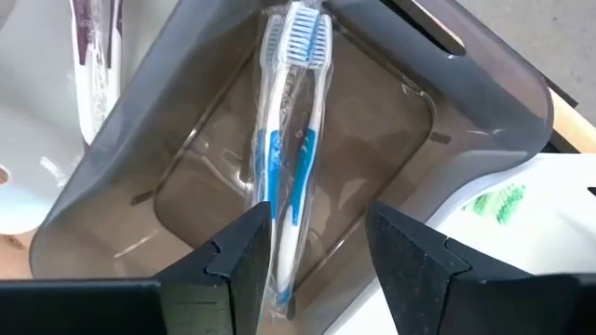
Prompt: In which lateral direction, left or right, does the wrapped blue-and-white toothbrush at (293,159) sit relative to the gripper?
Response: Left.

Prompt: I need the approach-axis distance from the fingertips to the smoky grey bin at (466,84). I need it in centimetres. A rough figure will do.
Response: 4 cm.

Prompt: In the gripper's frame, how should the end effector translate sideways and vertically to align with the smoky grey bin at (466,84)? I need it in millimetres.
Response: Right 66 mm; up 42 mm.

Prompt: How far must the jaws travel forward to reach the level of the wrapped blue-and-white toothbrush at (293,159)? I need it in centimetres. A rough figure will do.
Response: 8 cm.

